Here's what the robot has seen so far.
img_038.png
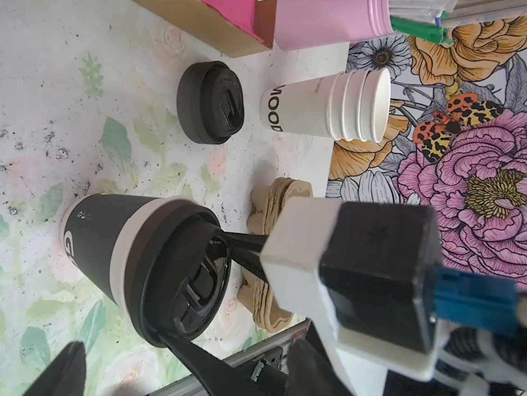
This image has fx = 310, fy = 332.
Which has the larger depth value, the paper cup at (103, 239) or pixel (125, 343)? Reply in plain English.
Looks like pixel (125, 343).
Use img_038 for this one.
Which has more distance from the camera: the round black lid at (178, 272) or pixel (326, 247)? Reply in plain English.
It would be the round black lid at (178, 272).
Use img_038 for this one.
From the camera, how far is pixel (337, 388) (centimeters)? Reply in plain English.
That's 8.0 centimetres.
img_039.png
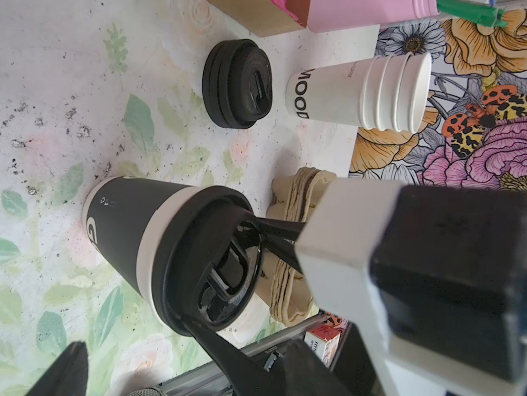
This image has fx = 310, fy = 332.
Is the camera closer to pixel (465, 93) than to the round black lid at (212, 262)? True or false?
False
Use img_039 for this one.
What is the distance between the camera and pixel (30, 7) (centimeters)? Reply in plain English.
16.7 centimetres from the camera.
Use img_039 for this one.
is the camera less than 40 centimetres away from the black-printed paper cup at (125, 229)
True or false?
True
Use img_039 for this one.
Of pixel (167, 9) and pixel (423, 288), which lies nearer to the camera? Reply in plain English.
Pixel (423, 288) is in front.
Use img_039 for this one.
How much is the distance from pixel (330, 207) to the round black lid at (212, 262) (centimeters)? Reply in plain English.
Roughly 8.9 centimetres in a straight line.
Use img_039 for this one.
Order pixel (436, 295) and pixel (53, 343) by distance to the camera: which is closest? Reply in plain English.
Looks like pixel (436, 295).
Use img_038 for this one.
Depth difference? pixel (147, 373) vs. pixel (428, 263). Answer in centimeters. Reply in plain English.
Pixel (147, 373) is 25.6 centimetres farther back.
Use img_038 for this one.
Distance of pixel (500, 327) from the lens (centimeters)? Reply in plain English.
The camera is 9.6 centimetres from pixel (500, 327).
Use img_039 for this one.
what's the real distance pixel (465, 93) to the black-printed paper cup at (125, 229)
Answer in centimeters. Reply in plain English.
Just about 83.7 centimetres.
